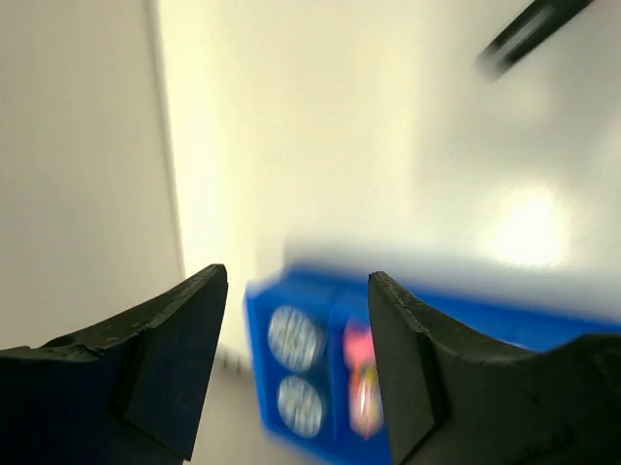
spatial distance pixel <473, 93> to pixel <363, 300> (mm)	206
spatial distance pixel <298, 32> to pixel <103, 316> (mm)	418
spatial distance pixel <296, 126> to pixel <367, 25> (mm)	119
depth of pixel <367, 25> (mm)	338
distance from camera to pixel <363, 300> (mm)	370
